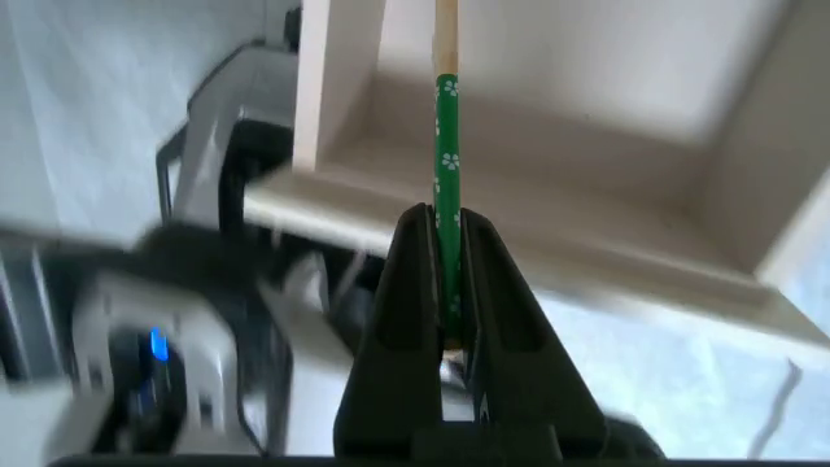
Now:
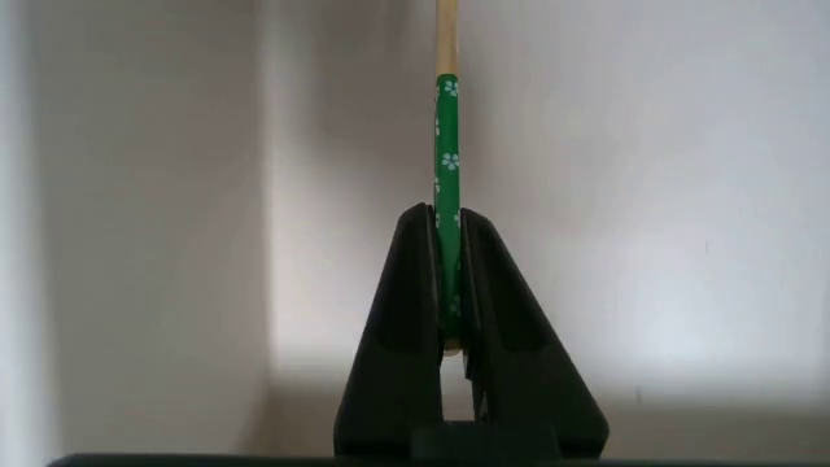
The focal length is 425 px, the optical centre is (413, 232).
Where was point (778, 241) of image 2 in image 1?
[702, 29]
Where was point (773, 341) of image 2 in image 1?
[676, 96]
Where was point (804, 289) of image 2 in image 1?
[706, 65]
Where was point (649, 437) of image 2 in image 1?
[587, 144]
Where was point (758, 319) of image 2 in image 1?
[672, 80]
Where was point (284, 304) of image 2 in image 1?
[391, 19]
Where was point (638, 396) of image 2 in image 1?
[588, 117]
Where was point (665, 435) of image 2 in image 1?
[597, 145]
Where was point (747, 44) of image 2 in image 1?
out of view
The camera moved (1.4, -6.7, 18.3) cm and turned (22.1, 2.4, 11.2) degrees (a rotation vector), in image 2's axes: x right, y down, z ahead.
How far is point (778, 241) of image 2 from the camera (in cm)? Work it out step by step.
In image 1: (702, 29)
Lens distortion: small
Without the rotation = (702, 29) rotated by (-22.1, -2.4, -11.2) degrees = (622, 166)
Parallax in x = 622 - 778 = -156 px
Pixels from centre = 622 - 413 = 209 px
Depth = (focal length * move right - pixels from centre * move ahead) / parallax = (425 * 1.4 - 209 * 18.3) / (-156) = (595 - 3824.7) / (-156) = -3229.7 / (-156) = 20.7 cm
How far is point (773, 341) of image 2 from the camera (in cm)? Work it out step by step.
In image 1: (676, 96)
Lens distortion: small
Without the rotation = (676, 96) rotated by (-22.1, -2.4, -11.2) degrees = (623, 222)
Parallax in x = 623 - 773 = -150 px
Pixels from centre = 623 - 413 = 210 px
Depth = (focal length * move right - pixels from centre * move ahead) / parallax = (425 * 1.4 - 210 * 18.3) / (-150) = (595 - 3843) / (-150) = -3248 / (-150) = 21.7 cm
